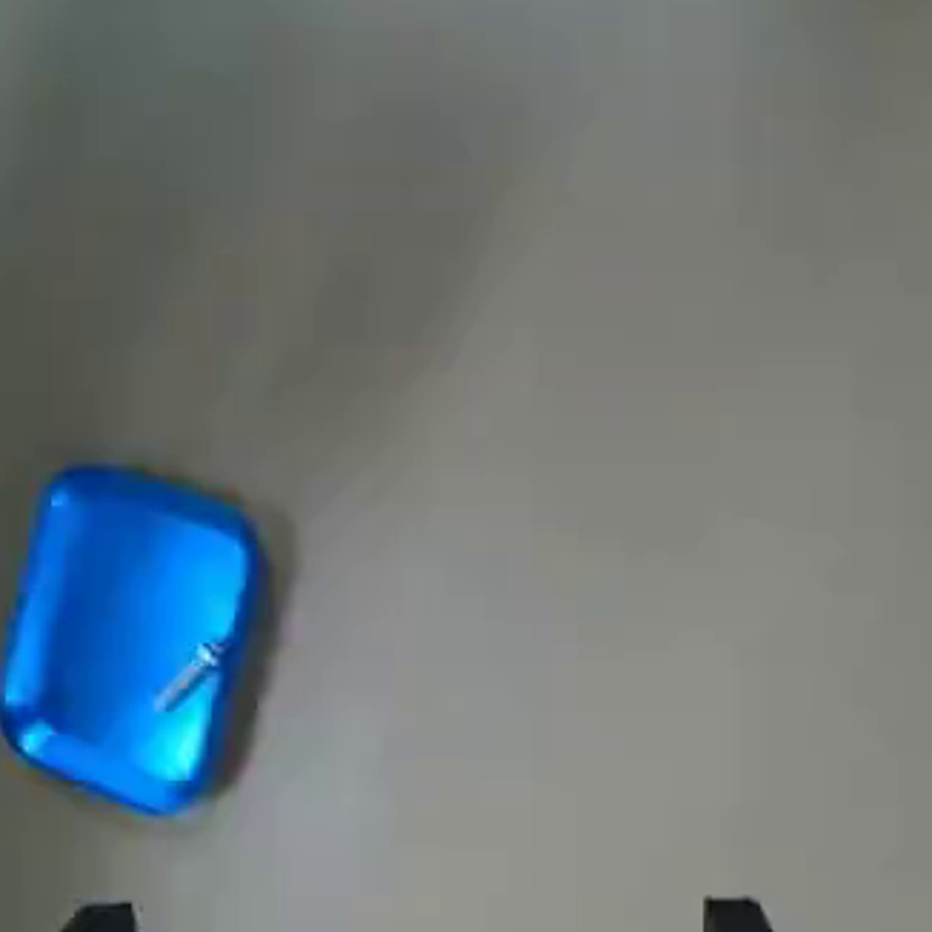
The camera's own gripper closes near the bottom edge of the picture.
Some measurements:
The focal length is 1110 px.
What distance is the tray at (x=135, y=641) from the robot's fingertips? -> 25.0 cm
